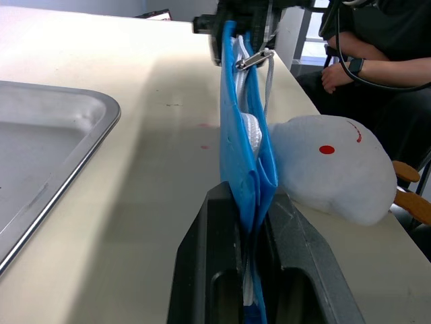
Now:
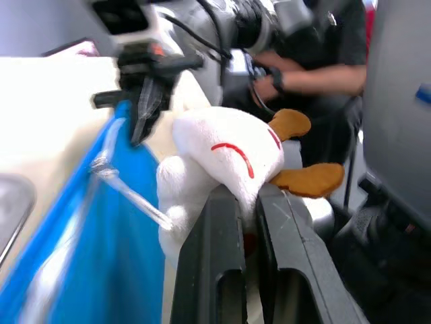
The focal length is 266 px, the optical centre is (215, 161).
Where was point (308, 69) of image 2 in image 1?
[394, 60]
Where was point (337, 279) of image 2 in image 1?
on the gripper
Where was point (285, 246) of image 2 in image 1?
on the gripper
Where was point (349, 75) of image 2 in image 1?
out of view
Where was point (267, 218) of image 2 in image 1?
on the gripper
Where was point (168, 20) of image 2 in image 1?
out of view
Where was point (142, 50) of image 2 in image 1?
out of view
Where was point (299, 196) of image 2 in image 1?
on the gripper
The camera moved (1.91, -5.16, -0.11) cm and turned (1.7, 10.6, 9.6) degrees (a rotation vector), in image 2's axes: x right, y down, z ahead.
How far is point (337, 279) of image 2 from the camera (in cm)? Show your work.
Match in image 1: it moves with the camera, so can't triangulate
Depth ≈ 5.6 cm
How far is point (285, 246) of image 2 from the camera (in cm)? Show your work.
Match in image 1: it moves with the camera, so can't triangulate
Depth ≈ 6.1 cm
